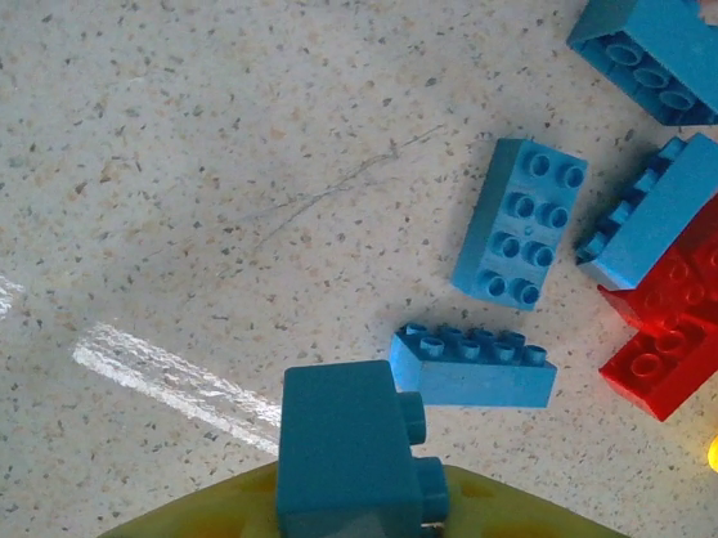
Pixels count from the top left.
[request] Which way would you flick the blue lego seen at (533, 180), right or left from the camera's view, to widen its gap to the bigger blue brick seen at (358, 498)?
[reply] right
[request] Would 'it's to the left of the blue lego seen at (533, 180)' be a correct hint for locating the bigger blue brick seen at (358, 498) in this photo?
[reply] yes
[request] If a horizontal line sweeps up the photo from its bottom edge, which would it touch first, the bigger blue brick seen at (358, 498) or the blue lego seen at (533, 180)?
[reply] the bigger blue brick
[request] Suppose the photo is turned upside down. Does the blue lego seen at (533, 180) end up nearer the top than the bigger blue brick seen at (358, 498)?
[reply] no
